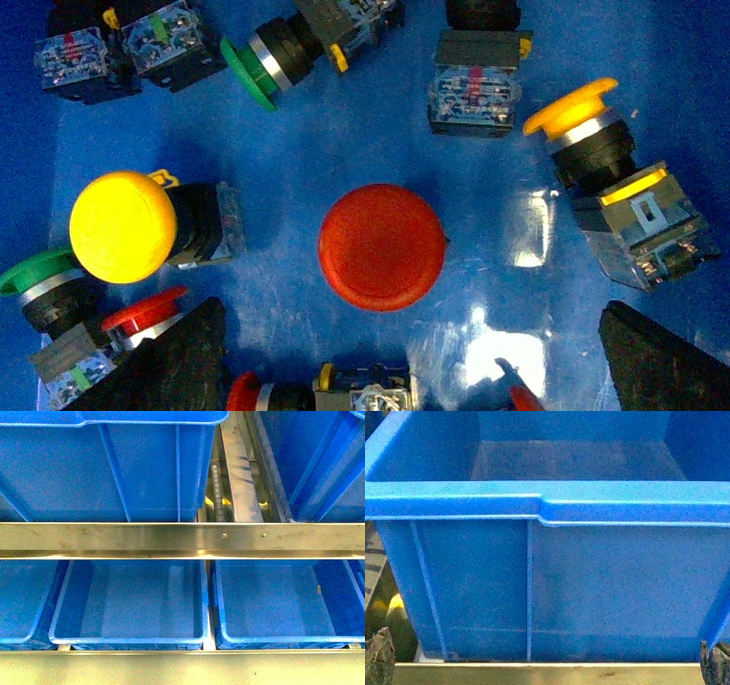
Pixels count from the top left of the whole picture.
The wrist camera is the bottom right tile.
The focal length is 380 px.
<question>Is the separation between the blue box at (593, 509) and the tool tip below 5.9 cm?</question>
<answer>Nope.</answer>
